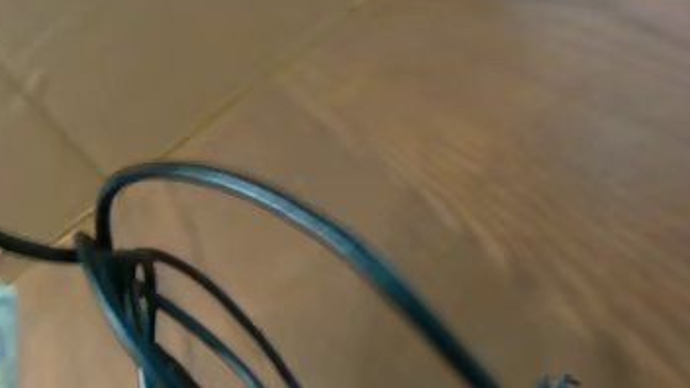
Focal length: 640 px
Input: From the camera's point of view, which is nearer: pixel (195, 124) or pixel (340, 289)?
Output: pixel (340, 289)
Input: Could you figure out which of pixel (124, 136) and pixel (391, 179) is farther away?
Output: pixel (124, 136)
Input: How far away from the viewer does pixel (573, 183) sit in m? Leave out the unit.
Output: 0.483
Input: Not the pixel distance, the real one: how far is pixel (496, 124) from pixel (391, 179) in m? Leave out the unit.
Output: 0.099
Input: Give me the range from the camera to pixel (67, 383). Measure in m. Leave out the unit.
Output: 0.600
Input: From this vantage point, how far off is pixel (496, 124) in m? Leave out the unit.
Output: 0.569
